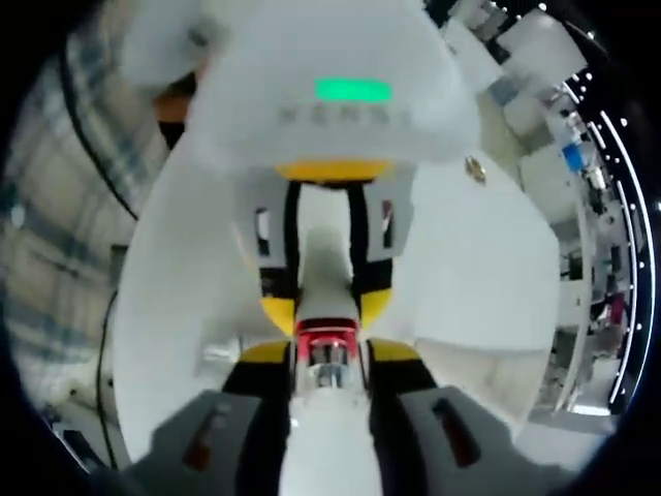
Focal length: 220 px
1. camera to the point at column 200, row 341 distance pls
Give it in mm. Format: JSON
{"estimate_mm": 183}
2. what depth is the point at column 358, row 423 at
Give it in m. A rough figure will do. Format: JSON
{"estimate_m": 0.21}
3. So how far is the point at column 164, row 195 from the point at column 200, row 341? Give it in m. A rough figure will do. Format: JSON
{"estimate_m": 0.17}
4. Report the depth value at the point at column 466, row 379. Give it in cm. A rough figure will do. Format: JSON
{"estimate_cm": 13}
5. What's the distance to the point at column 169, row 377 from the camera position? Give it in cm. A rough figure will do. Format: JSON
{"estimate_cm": 16}
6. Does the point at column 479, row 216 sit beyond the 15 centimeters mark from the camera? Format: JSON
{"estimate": true}
